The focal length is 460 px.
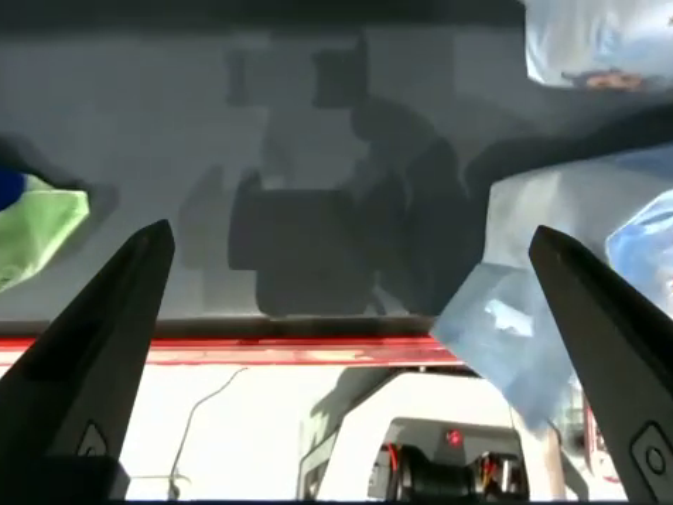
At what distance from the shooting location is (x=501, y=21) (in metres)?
0.203

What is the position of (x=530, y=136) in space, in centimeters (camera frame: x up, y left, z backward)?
(5.0, -8.4, -20.3)

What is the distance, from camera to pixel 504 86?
0.203 meters

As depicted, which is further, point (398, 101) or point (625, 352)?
point (398, 101)

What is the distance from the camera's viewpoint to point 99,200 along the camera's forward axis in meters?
0.200

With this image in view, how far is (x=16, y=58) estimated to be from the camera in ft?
0.661

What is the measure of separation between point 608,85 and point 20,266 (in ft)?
0.840

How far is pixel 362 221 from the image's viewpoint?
0.203 meters

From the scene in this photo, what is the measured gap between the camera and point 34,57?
202 millimetres

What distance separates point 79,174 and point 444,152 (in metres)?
0.160

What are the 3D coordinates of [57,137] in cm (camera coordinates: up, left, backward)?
(5.0, 12.3, -20.1)

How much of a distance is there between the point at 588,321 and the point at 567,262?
0.052ft

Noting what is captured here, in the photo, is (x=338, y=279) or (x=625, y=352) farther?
(x=338, y=279)

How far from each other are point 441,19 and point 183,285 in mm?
160

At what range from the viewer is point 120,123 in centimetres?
20.2

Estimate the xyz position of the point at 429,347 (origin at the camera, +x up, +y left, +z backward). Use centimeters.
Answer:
(-4.2, -4.1, -20.5)

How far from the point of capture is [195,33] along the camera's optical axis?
20.3 cm

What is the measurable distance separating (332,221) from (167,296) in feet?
0.260

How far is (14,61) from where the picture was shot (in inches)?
7.93

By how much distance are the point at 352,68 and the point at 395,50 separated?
20mm

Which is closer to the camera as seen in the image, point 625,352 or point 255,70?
point 625,352
